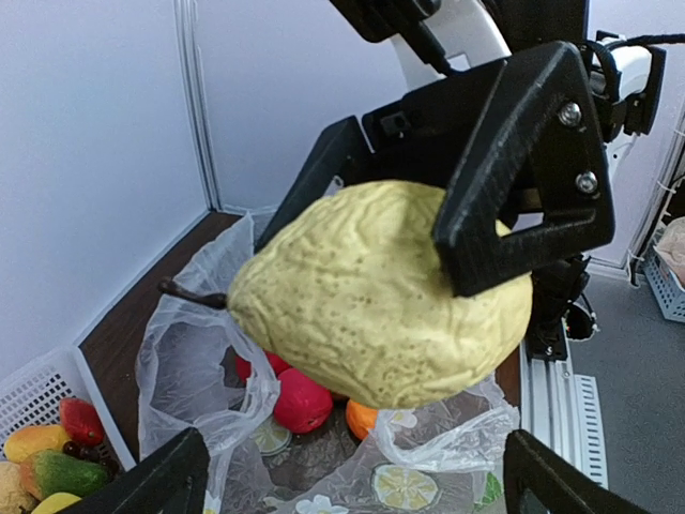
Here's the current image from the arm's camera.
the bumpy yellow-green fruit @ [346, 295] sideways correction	0.2 centimeters left.
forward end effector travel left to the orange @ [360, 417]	21.0 centimeters.
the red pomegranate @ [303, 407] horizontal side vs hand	Left.
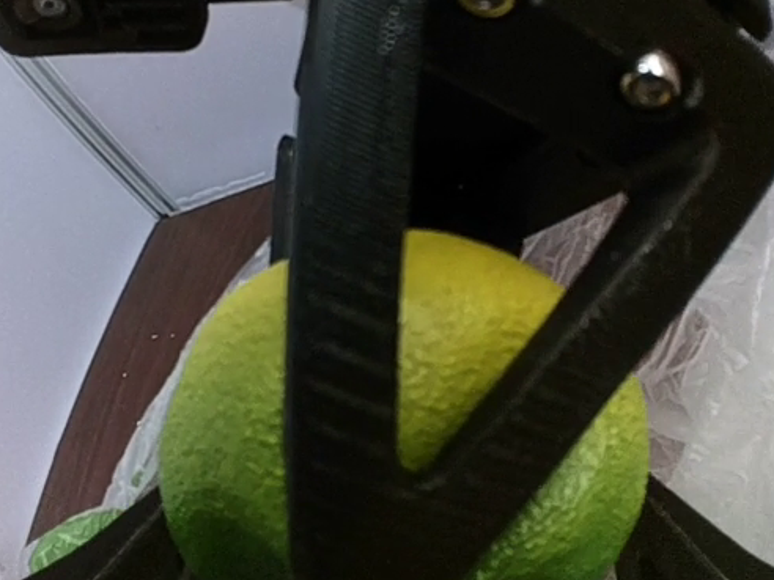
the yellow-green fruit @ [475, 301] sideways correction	0.7 centimeters right.
